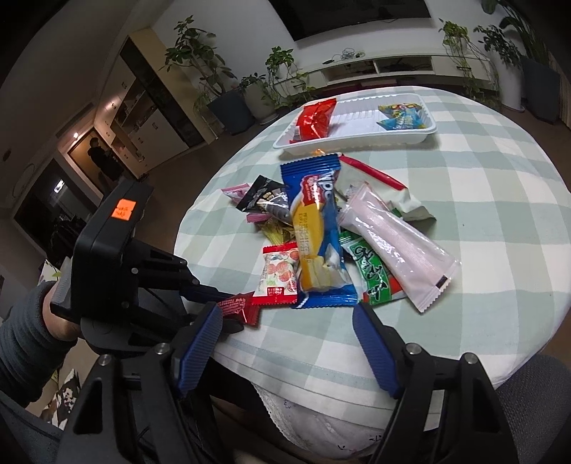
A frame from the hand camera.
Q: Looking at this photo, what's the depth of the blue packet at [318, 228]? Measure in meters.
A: about 0.172 m
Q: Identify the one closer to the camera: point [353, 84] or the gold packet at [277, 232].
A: the gold packet at [277, 232]
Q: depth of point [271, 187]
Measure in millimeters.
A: about 240 mm
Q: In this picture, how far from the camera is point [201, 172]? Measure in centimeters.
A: about 212.5 cm
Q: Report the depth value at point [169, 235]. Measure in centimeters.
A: about 166.5 cm
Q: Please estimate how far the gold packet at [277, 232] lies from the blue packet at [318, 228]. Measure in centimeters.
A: about 8.8 cm
